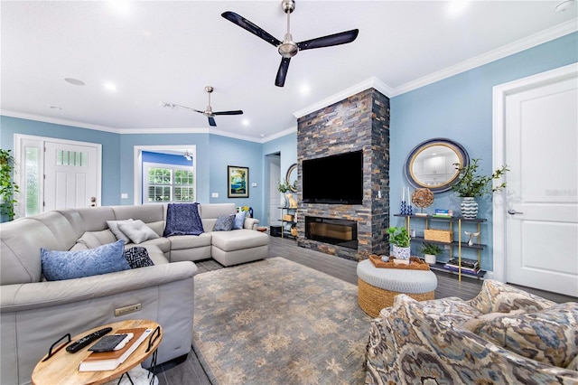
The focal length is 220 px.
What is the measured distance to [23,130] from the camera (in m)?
4.46

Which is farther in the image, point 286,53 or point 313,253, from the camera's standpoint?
point 313,253

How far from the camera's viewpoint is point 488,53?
8.96 ft

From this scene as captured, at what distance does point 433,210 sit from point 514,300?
7.62 ft

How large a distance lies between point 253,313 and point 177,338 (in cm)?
76

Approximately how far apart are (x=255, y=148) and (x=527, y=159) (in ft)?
19.1

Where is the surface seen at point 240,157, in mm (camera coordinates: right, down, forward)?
(-1441, -1037, 6434)

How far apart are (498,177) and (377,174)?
1.45 m

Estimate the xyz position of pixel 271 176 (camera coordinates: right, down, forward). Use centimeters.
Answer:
(-57, -51, 698)

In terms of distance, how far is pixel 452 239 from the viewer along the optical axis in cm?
291

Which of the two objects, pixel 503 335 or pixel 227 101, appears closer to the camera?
pixel 503 335

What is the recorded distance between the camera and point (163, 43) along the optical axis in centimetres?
249

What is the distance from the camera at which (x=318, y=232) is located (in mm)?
4445

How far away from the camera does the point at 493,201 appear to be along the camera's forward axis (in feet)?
9.01

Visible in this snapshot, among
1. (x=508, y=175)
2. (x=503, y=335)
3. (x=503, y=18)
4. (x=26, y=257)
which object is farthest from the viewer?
(x=508, y=175)

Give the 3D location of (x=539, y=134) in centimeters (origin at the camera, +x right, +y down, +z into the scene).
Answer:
(293, -68, 252)

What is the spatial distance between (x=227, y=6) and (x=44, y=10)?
5.62 ft

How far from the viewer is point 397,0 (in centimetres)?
196

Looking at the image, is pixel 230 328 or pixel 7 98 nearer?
pixel 230 328

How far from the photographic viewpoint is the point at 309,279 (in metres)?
2.85

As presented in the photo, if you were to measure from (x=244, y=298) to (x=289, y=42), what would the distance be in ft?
8.41

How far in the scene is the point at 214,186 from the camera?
5.92m

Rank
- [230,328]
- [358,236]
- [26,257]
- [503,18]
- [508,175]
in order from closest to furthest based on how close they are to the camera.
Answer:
1. [26,257]
2. [230,328]
3. [503,18]
4. [508,175]
5. [358,236]
